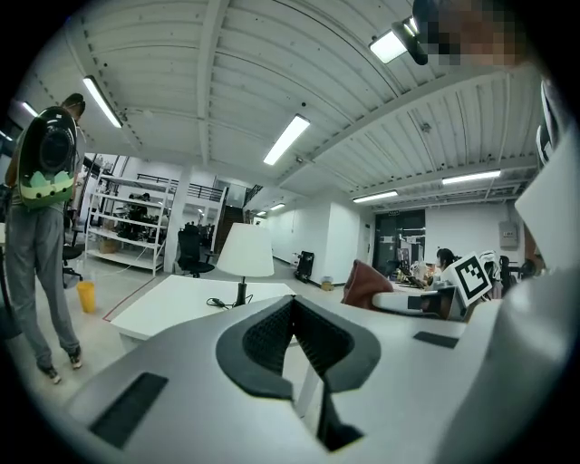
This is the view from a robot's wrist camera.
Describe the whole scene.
This is a wide, fisheye view of a bright indoor workspace, with the jaws of a gripper in the foreground. A table lamp with a pale shade stands on a white table, and there are shelves and chairs further back. A person stands at the left, another person is partly visible at the upper right, and someone with dark hair is in the background on the right.

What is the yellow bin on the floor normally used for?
It is normally used for holding trash.

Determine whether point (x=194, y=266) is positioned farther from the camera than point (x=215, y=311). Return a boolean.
True

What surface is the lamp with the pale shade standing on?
It is standing on a white tabletop.

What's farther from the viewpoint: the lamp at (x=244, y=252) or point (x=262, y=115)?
Point (x=262, y=115)

